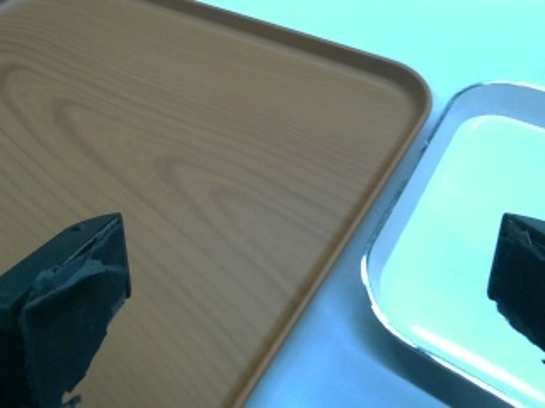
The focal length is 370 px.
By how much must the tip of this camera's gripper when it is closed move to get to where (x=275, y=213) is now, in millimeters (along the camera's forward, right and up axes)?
(67, -8, 2)

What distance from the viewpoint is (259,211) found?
18.1 centimetres

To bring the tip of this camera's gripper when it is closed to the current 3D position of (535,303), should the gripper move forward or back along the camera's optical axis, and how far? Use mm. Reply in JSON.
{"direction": "back", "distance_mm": 37}

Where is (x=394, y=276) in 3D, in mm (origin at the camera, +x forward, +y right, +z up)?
(158, 52, -31)

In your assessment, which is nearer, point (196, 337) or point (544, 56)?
point (196, 337)

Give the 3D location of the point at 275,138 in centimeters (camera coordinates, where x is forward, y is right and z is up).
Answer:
(20.6, 0.1, 3.6)

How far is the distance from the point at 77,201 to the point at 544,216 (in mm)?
230

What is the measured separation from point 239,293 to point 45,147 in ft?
0.513

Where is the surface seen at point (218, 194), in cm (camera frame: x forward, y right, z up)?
(18.9, -2.7, 0.5)

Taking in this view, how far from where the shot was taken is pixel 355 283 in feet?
0.519

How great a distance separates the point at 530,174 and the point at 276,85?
146 mm

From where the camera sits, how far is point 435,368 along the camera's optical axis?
137mm

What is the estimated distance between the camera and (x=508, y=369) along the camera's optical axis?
0.135 metres

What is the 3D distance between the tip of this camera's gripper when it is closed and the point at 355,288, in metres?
0.059

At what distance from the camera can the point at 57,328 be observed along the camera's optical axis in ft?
0.205

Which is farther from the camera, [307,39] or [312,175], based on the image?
[307,39]

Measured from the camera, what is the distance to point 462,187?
0.179m

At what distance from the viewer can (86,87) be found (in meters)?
0.250

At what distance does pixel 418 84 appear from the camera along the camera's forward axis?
205 millimetres

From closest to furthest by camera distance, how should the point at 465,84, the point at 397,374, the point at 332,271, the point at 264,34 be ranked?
the point at 397,374, the point at 332,271, the point at 465,84, the point at 264,34

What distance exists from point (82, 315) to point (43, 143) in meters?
0.196

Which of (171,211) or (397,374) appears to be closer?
(397,374)

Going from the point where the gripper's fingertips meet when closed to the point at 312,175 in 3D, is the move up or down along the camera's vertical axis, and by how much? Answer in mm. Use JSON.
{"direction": "up", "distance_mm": 21}

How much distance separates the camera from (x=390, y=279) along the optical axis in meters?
0.158

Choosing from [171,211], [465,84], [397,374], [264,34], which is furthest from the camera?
[264,34]

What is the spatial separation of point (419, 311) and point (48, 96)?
0.859 ft

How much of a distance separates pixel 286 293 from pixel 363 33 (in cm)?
19.3
